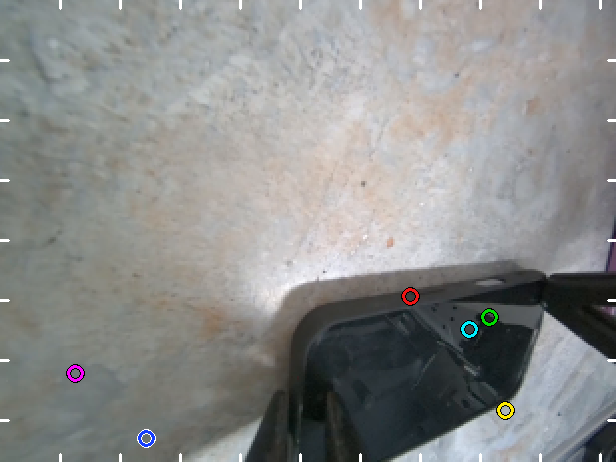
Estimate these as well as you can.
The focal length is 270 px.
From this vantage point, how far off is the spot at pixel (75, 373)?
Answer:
About 6.6 centimetres.
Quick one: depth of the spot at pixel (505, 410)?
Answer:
17.6 centimetres, roughly.
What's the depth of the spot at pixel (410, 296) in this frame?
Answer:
The spot at pixel (410, 296) sits about 10.5 centimetres away.
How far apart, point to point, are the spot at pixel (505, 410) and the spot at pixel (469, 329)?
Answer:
Best guess: 10.4 centimetres.
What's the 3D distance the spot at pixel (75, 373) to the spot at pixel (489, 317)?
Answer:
Best guess: 16.0 centimetres.
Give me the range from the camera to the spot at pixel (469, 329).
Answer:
The spot at pixel (469, 329) sits about 12.4 centimetres away.
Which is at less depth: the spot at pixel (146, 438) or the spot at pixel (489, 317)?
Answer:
Looks like the spot at pixel (146, 438).
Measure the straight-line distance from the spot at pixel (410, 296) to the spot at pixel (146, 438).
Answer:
Estimated: 10.0 centimetres.
